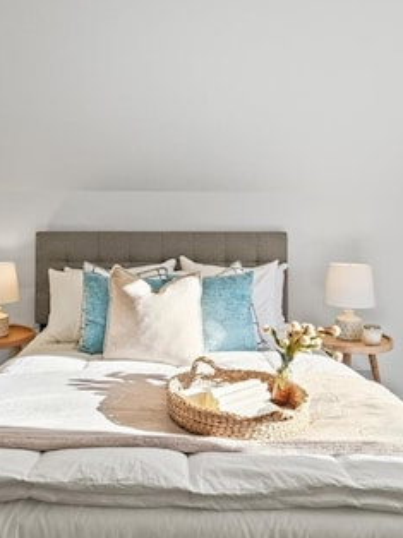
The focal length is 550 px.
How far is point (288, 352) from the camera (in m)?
2.047
